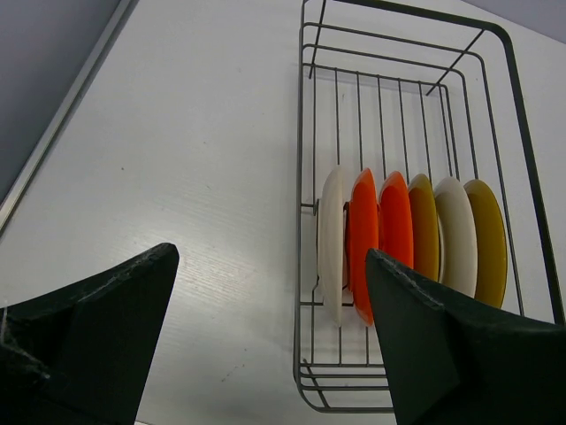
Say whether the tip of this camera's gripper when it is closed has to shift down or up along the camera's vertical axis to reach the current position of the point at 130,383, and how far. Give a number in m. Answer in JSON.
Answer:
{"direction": "down", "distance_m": 0.036}

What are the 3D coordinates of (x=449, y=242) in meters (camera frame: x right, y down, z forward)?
(0.141, 0.022, 0.294)

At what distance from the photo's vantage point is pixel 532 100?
1.734 ft

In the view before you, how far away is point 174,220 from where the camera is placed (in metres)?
0.38

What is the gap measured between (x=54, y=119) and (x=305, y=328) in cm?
36.6

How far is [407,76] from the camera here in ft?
1.62

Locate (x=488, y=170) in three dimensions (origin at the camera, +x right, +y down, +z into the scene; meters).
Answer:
(0.283, -0.062, 0.476)

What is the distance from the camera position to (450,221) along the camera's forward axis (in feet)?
0.98

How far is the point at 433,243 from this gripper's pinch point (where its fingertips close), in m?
0.18

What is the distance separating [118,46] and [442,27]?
1.553 ft

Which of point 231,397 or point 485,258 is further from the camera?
point 231,397

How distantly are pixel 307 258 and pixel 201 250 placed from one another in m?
0.12

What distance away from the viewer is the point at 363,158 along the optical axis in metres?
0.44

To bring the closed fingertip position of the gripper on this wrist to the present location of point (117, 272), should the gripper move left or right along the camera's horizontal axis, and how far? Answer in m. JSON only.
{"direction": "left", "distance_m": 0.046}

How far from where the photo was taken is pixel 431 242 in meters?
0.28

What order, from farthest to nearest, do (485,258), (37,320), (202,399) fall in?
(202,399) → (485,258) → (37,320)

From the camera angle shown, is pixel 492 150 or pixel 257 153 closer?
pixel 257 153

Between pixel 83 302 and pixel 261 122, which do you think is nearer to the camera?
pixel 83 302

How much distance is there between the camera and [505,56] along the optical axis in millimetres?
545

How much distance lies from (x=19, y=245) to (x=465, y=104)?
1.867 ft

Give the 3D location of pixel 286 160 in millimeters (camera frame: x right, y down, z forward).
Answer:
(4, -66, 423)

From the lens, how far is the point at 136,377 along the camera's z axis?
112 mm

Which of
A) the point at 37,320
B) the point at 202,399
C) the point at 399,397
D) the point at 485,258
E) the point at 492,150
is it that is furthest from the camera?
the point at 492,150

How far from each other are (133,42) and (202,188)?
8.41 inches

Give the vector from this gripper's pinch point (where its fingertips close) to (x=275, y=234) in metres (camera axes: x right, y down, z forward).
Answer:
(-0.003, 0.004, 0.247)

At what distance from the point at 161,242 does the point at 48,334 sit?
1.029 feet

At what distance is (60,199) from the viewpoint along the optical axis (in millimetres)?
366
